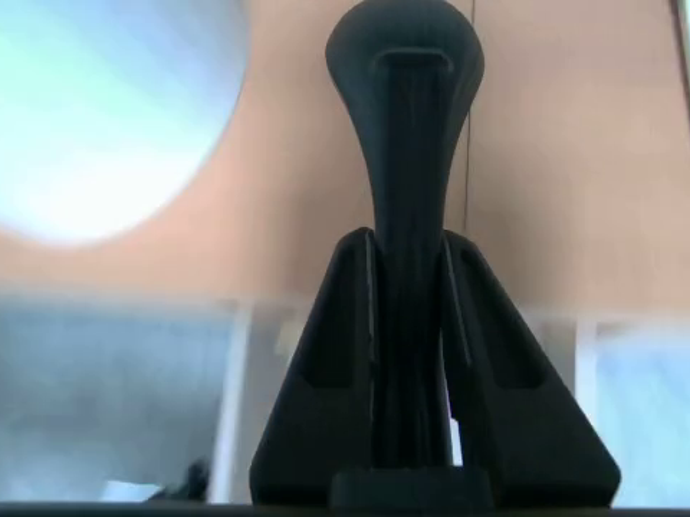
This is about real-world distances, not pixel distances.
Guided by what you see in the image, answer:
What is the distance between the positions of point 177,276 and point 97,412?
1028mm

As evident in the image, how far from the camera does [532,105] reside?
0.20 m

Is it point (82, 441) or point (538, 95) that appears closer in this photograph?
point (538, 95)

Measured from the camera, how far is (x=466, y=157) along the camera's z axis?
0.670 feet

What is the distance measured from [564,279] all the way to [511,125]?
7.1 centimetres

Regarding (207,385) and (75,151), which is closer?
(75,151)

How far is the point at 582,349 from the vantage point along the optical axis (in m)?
0.17

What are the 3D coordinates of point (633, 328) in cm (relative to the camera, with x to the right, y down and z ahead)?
(11.0, 2.7, 17.2)

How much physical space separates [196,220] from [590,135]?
0.18 metres

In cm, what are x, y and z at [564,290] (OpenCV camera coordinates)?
(8.7, 1.3, 18.0)

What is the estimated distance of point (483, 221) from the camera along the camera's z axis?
193 mm

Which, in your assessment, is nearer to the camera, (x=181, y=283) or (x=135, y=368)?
(x=181, y=283)

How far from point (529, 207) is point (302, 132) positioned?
0.11m

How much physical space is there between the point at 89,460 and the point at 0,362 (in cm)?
33.1

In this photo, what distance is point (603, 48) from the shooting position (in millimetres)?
199

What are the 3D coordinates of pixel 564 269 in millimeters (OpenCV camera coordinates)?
(87, 4, 182)

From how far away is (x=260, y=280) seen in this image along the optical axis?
0.685 feet

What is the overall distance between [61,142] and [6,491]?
4.111ft

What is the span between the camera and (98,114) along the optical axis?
0.587 feet

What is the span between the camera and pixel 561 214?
187 mm

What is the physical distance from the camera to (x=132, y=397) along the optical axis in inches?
41.45
